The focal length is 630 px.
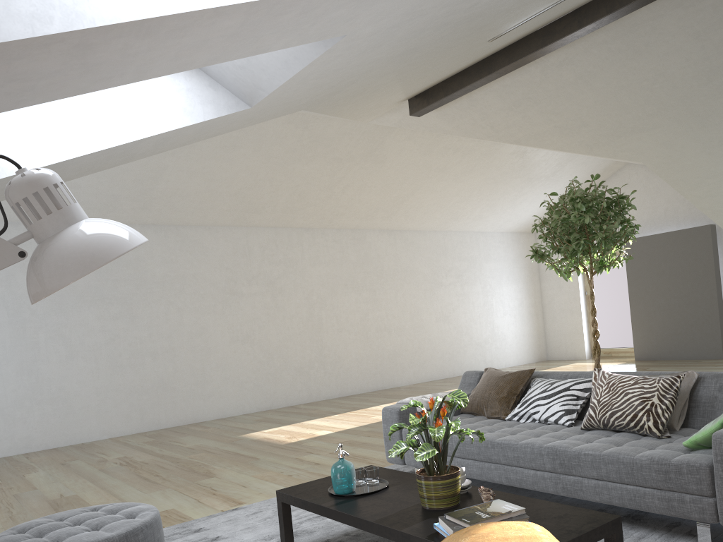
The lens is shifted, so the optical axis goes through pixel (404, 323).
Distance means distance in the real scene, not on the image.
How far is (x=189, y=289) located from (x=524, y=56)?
5.46m

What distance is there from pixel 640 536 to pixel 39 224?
2923 millimetres

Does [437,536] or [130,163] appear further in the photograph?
[130,163]

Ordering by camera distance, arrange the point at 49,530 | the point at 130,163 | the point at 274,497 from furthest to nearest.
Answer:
1. the point at 130,163
2. the point at 274,497
3. the point at 49,530

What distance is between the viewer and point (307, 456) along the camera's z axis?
18.5ft

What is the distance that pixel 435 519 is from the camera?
8.18 ft

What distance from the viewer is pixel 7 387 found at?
7.38 metres

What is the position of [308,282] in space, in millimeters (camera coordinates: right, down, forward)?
(-1541, -643, 9986)

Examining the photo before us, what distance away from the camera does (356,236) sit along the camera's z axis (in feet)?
34.8

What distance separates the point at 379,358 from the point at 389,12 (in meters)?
8.20

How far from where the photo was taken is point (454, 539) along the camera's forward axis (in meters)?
1.42

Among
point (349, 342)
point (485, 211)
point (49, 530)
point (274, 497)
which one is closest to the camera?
point (49, 530)

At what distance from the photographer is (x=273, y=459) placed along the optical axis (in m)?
5.64

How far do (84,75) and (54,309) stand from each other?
662 cm

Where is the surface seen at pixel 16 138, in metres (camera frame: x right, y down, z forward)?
(-1.85, -0.88, 2.98)

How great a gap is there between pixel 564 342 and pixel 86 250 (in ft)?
42.7

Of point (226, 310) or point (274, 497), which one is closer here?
point (274, 497)

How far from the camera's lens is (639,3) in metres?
5.00

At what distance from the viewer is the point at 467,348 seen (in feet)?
39.6

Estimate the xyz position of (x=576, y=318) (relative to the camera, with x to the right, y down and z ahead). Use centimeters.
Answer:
(353, -9, 1291)

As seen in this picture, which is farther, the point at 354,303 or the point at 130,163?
the point at 354,303

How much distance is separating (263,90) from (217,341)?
5976 millimetres

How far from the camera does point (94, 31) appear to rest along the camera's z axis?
1.71m
